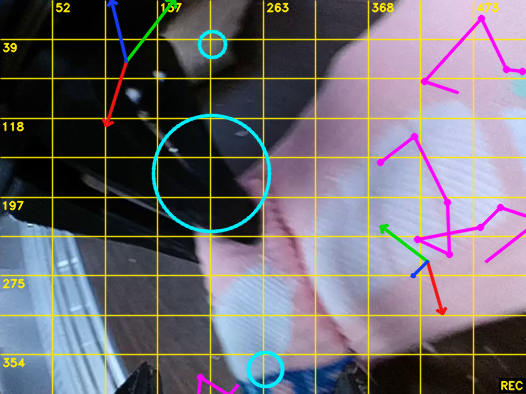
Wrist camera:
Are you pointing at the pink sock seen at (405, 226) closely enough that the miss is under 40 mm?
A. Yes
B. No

B.

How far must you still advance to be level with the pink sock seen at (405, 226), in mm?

10 mm

